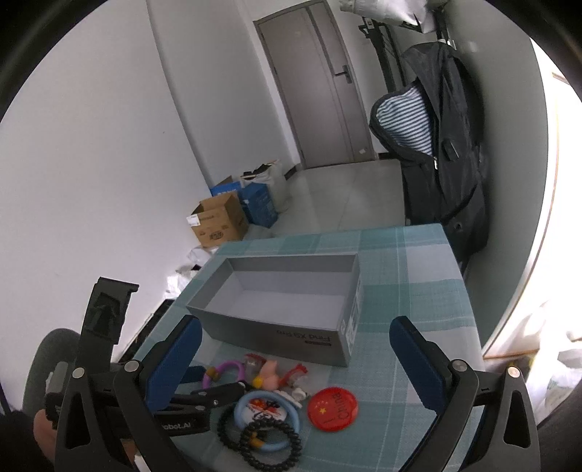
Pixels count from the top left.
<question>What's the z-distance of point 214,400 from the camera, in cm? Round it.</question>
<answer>14</answer>
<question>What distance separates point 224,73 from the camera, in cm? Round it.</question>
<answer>132</answer>
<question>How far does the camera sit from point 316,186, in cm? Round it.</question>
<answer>188</answer>
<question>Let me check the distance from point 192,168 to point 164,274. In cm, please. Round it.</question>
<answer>64</answer>
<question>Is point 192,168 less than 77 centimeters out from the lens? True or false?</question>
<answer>False</answer>
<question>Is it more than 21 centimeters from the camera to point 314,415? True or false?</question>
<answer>False</answer>
